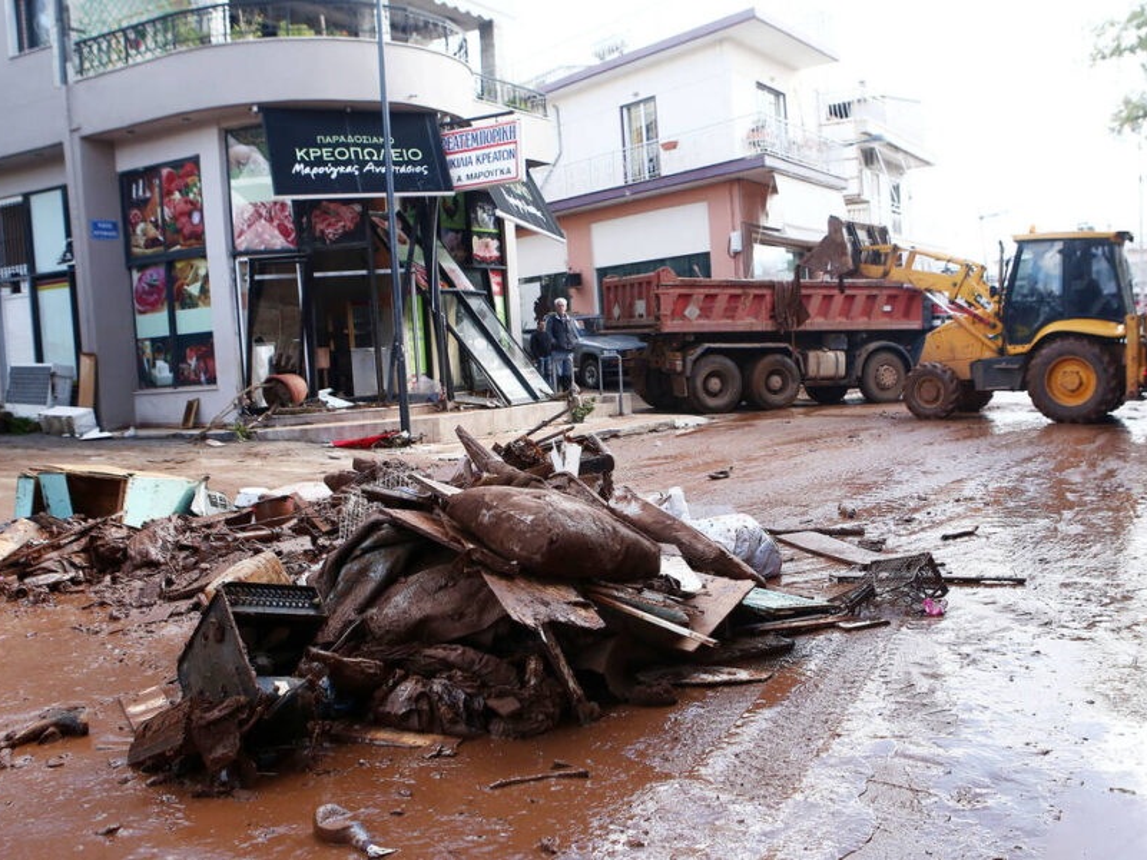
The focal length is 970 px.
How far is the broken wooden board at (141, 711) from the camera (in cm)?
367.8
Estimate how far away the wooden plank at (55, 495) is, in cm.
715.2
